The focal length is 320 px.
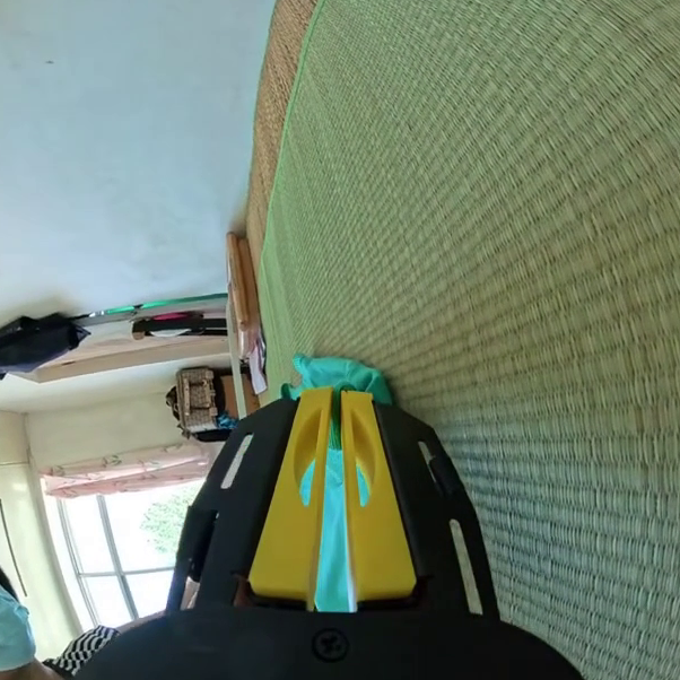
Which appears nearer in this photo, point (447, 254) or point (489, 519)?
point (489, 519)

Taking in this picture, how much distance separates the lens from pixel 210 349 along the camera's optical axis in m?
2.619

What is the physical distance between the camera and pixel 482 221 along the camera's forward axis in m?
0.150

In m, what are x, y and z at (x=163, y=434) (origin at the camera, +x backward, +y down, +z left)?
(-3.174, 1.007, 2.033)

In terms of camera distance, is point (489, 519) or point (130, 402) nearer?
point (489, 519)

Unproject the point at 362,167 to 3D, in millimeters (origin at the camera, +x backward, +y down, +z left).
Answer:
(-272, -158, -20)

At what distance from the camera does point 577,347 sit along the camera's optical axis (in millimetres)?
104

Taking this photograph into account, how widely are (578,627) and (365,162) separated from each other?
0.348 m

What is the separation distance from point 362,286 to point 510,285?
0.174 m

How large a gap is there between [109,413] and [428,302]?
406.7 centimetres

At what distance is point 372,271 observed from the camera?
0.276 m

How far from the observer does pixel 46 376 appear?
6.880ft

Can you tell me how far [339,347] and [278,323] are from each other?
1.398 ft

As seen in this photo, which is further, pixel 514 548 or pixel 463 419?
pixel 463 419

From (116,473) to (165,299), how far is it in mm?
2688

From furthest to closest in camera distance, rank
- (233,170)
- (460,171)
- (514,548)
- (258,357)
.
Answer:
(258,357) → (233,170) → (460,171) → (514,548)

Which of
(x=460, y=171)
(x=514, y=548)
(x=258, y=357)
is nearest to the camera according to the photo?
(x=514, y=548)

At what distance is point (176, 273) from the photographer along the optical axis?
1.409 metres

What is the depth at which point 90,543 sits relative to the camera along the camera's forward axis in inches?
107.99

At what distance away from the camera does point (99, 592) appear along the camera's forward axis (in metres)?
2.567

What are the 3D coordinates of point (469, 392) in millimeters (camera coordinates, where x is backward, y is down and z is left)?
(-169, 28, -73)

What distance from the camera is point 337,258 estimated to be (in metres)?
0.354

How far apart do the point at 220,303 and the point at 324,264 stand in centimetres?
150.3
